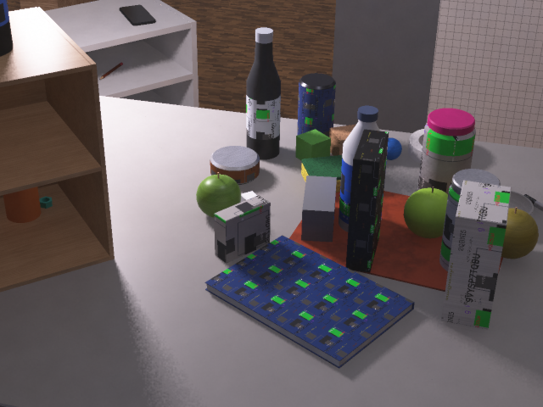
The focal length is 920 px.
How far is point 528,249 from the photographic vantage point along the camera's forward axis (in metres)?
1.35

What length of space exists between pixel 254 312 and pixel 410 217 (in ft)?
0.99

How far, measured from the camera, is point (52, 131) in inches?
53.95

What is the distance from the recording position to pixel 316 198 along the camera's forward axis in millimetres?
1412

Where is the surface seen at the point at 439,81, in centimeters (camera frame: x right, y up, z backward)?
(52.5, 38.0, -286.0)

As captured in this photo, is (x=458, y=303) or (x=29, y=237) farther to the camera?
(x=29, y=237)

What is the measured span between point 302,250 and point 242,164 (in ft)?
0.79

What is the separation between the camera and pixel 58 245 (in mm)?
1386

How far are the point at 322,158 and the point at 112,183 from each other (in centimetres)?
36.1

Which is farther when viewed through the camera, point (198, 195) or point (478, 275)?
point (198, 195)

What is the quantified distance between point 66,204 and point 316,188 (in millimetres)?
407

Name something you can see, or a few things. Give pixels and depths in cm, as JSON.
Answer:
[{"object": "cube", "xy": [312, 145], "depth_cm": 159.4}, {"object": "can", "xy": [236, 164], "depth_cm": 154.9}]

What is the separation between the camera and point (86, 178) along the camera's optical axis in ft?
4.48

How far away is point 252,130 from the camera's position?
1.61m

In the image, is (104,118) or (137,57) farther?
(137,57)

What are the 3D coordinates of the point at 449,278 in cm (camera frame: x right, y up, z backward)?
(23.5, -9.9, -121.1)

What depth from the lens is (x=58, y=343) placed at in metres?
1.20

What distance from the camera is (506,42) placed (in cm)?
274.7
